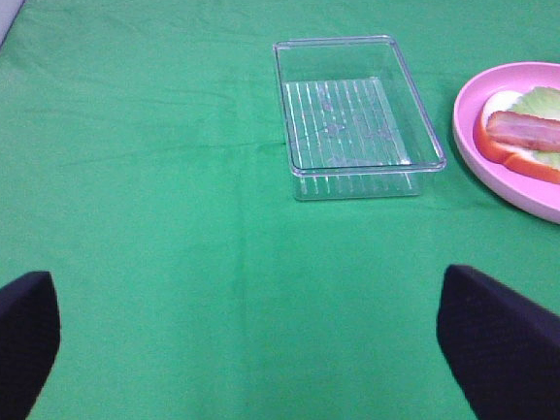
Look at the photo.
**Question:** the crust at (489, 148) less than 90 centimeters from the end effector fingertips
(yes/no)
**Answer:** yes

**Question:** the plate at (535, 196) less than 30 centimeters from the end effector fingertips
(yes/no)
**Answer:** no

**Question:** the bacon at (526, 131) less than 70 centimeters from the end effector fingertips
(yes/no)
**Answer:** yes

